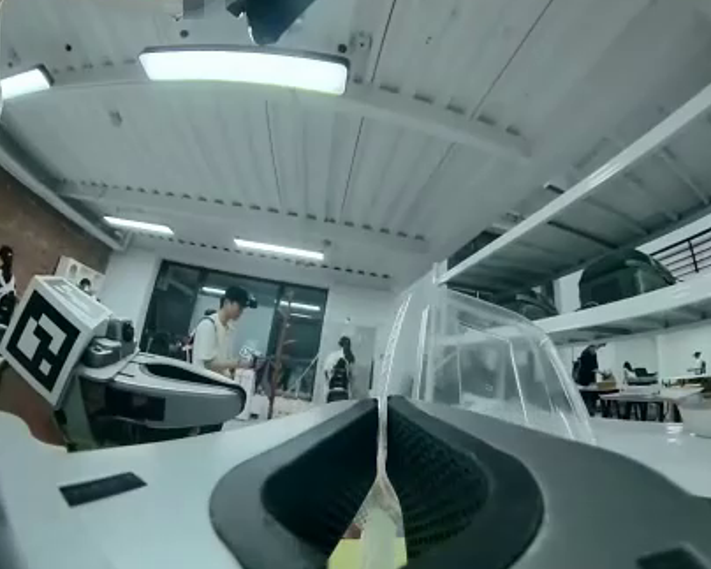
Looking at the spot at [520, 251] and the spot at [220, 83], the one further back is the spot at [220, 83].
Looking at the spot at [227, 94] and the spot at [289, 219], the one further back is the spot at [289, 219].
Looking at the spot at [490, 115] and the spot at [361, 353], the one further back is the spot at [361, 353].
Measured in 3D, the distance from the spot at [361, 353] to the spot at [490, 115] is 3.8 metres.
